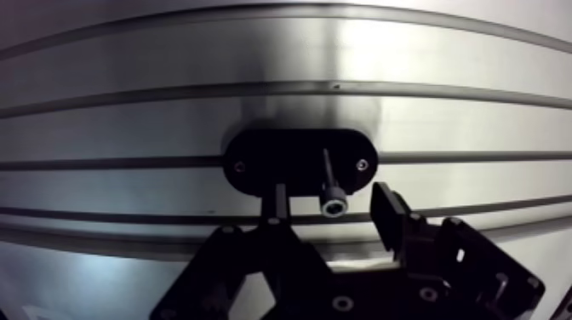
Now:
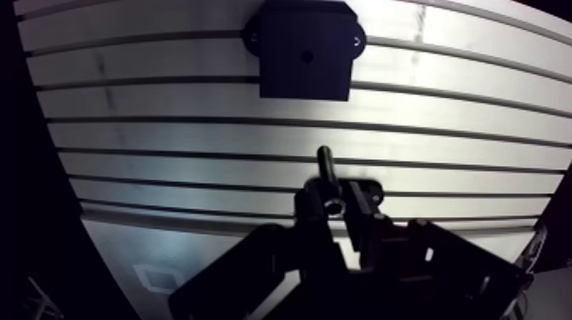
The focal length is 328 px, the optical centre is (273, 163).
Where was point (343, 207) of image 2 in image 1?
on the gripper
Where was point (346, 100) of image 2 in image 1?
out of view
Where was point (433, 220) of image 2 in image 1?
[469, 213]
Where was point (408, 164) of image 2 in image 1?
[412, 92]
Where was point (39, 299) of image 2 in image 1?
out of view
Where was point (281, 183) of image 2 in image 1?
[181, 147]
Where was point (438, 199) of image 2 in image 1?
[474, 166]
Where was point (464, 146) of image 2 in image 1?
[499, 54]
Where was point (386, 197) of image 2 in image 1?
[382, 167]
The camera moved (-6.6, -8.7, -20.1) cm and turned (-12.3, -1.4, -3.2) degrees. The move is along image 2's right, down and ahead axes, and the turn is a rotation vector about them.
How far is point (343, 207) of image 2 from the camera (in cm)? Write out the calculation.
In image 1: it moves with the camera, so can't triangulate
Depth ≈ 16.6 cm
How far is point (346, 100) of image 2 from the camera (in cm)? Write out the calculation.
In image 1: out of view, so can't triangulate
Depth ≈ 26.4 cm
